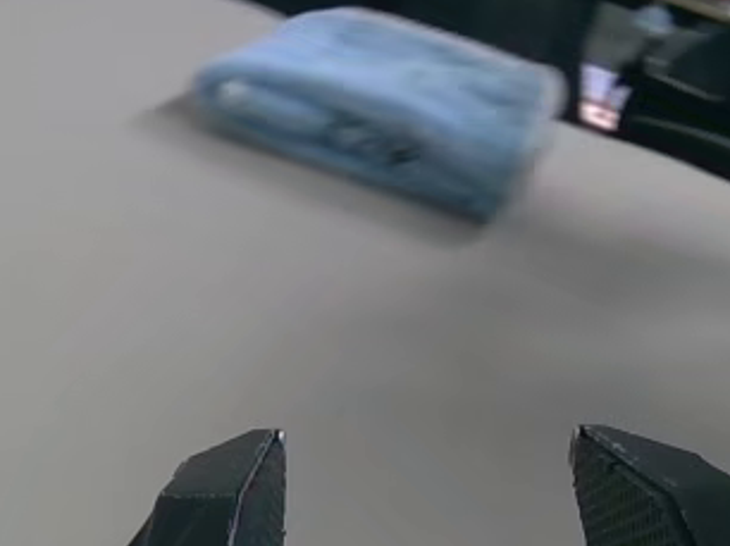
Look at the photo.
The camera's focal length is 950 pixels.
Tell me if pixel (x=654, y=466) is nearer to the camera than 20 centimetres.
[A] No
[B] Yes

[B]

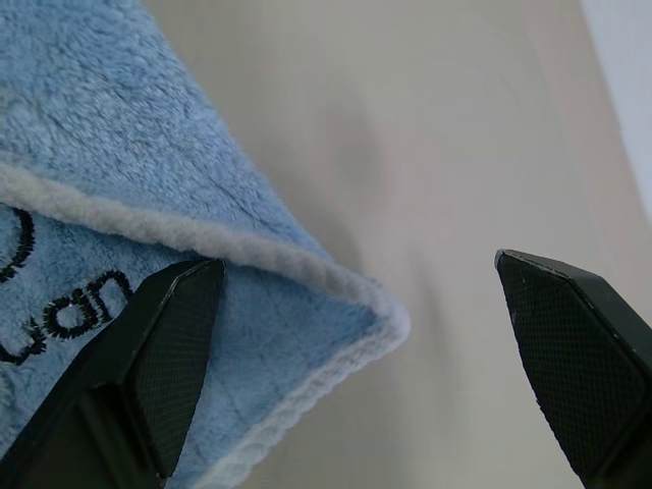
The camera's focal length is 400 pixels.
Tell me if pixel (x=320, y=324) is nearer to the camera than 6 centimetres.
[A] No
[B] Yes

[A]

